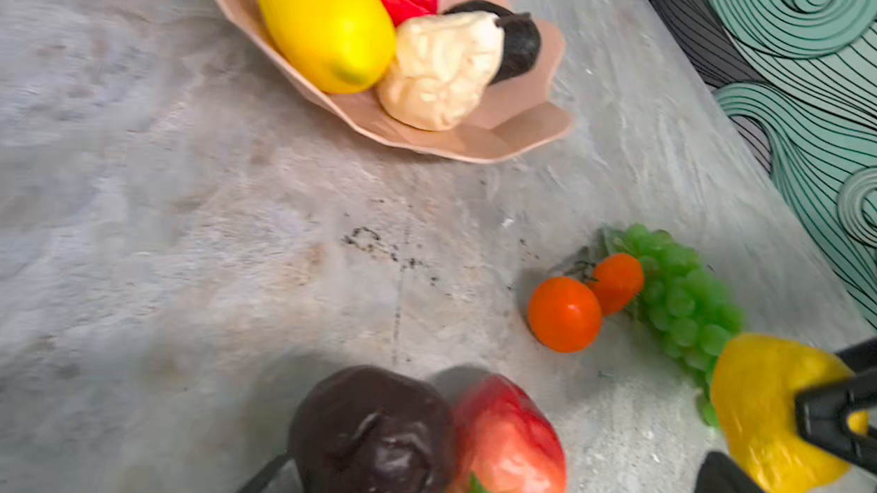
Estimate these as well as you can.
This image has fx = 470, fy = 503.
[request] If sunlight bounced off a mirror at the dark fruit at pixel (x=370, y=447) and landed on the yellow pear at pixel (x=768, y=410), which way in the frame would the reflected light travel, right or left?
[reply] right
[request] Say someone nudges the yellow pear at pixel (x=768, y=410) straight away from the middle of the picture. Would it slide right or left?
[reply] right
